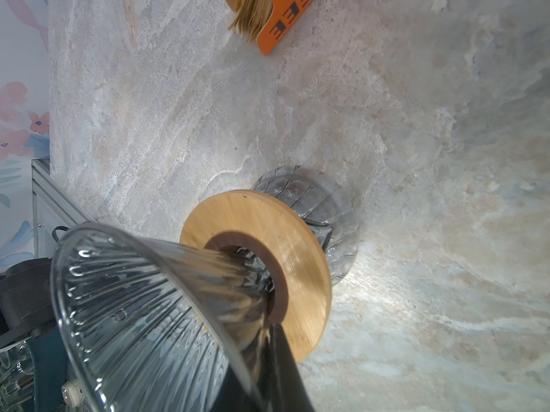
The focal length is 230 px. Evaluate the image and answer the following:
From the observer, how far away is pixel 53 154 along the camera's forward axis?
418 millimetres

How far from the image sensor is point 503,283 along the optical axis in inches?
6.83

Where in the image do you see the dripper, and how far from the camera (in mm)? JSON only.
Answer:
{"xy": [148, 303], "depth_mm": 121}

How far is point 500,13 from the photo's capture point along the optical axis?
0.489ft

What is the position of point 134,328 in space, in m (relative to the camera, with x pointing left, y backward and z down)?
(0.075, -0.119, 0.061)

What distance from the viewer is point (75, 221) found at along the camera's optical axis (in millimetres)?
425

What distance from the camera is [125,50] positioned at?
0.939 ft

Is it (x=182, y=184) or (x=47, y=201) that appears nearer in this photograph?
(x=182, y=184)

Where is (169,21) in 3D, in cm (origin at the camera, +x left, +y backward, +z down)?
(11.7, -25.0, -19.2)

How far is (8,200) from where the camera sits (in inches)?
18.05

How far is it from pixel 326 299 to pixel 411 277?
0.123 m

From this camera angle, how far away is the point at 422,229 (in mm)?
188

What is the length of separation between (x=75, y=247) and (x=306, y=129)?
0.181 metres

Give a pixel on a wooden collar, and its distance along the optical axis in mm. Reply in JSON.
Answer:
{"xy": [270, 228], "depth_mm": 117}

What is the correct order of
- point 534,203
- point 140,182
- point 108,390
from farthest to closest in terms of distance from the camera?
point 140,182, point 534,203, point 108,390

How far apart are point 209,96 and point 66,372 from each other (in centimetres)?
76.1

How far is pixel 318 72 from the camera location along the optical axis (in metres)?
0.197

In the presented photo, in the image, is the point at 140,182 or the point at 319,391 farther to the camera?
the point at 140,182

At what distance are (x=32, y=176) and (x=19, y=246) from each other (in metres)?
0.179
